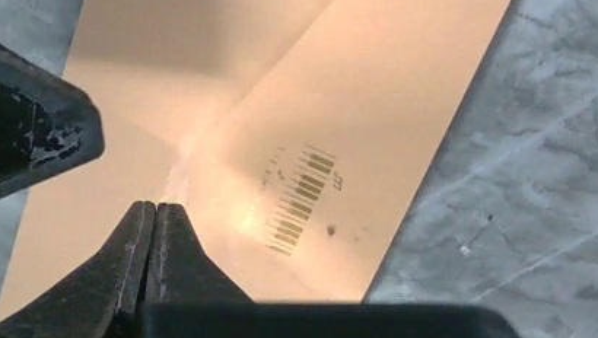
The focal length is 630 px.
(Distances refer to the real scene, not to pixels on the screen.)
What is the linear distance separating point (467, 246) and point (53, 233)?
5.06 inches

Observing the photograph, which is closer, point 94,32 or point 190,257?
point 190,257

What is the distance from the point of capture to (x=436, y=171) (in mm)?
178

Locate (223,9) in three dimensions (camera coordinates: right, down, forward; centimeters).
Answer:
(-2.1, -4.5, 17.5)

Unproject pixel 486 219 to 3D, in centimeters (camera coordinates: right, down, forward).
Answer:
(4.8, 1.3, 17.9)

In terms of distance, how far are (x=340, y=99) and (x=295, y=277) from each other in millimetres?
54

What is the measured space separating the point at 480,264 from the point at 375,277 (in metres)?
0.028

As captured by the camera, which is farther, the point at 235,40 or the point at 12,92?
the point at 235,40

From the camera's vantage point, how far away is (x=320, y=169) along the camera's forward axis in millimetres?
182

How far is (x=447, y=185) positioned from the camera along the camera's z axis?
17.9 cm

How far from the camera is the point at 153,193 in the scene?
193 millimetres

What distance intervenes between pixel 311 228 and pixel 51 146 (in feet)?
0.271

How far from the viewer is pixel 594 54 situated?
165mm

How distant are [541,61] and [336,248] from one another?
0.072m

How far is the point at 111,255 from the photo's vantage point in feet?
0.338

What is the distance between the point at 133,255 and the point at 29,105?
0.043 meters

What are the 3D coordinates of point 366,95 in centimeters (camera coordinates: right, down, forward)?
(1.7, -2.0, 17.5)

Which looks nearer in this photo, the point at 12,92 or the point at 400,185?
the point at 12,92

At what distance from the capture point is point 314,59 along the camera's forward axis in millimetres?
175

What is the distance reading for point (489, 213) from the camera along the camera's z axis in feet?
0.585

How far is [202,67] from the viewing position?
180 mm
